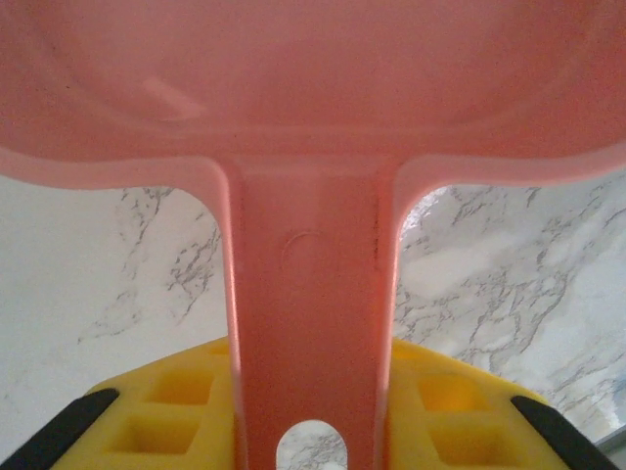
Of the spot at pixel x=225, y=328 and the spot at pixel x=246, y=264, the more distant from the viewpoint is the spot at pixel x=225, y=328.
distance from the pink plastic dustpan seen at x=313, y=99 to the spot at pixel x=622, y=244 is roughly 0.119 meters
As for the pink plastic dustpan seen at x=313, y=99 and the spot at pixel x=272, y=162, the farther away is the pink plastic dustpan seen at x=313, y=99.
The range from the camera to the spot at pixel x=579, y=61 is 0.078 meters.
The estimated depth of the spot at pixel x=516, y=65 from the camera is 0.085 meters.
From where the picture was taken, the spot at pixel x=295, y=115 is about 0.090 meters away.
